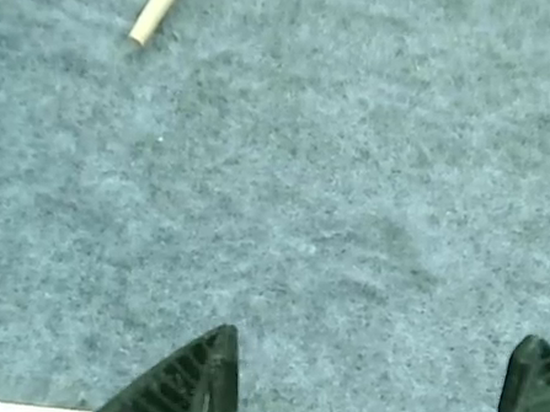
**Depth to the spot at (175, 54), please.**
About 17.5 cm.

**distance from camera to the spot at (117, 303)?**
About 15.8 cm.

**What's the 3D distance the spot at (175, 54) to the spot at (47, 218)?**
About 6.3 cm.

**what depth is the spot at (143, 165) at**
About 16.6 cm.

**Guess how far the spot at (47, 218) is from the lens.**
About 16.2 cm.

**How long would a straight line from the spot at (117, 303) to the spot at (143, 165) be?**
About 4.1 cm.

**what depth is the spot at (270, 265) at**
About 16.1 cm.

**is the spot at (490, 190) closer than 31 cm to the camera
Write 1 for yes and 0 for no.**
1

